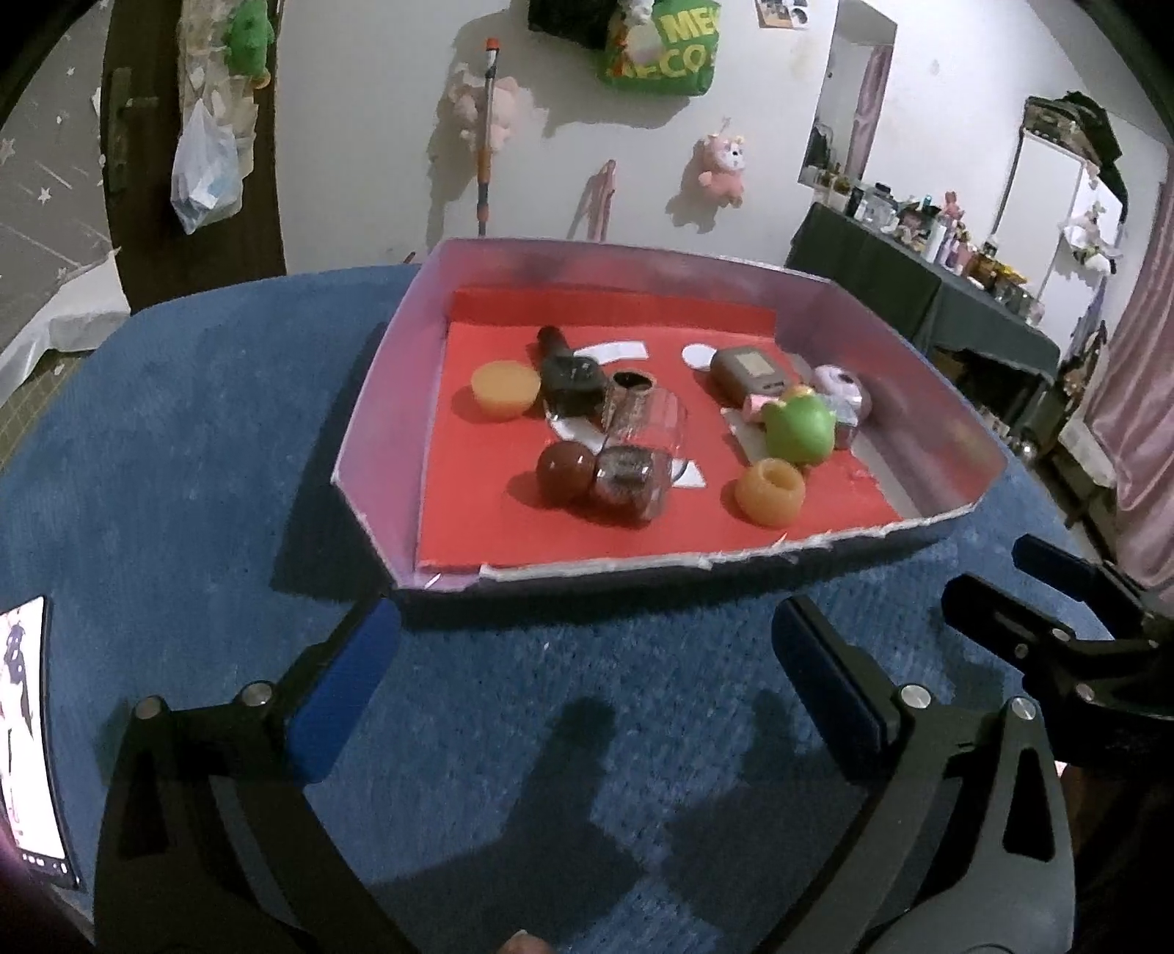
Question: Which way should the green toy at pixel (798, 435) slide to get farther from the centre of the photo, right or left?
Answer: right

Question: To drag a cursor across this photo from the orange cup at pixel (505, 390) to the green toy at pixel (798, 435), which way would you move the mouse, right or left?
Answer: right

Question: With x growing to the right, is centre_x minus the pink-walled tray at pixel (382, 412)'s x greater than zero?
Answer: yes

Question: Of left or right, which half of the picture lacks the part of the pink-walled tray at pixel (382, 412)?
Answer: right

